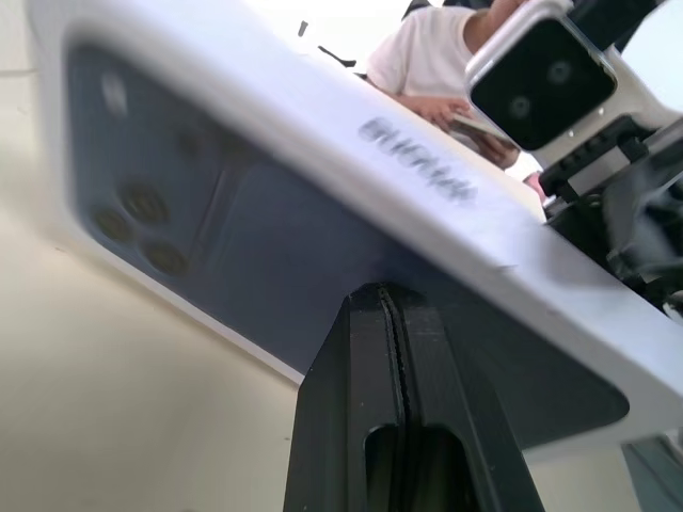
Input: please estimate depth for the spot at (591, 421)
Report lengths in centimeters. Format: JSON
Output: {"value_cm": 10.6}
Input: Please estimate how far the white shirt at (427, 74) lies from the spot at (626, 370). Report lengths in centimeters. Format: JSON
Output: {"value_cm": 93.9}
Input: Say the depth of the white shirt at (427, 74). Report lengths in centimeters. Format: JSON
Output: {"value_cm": 91.9}
